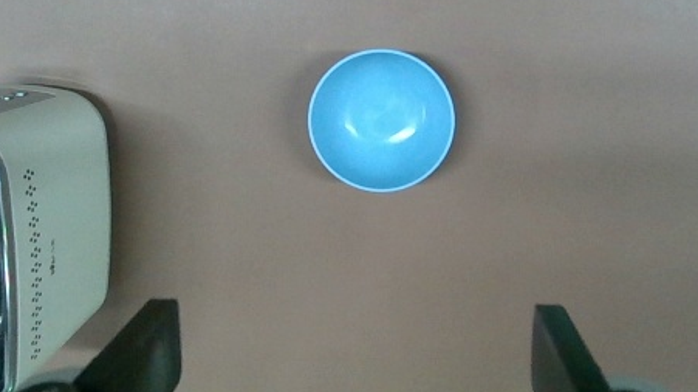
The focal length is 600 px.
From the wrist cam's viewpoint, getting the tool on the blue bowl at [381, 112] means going up.
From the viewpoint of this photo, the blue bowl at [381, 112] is 59.8 centimeters away.
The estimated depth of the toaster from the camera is 45.2 centimeters.
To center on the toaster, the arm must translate left.
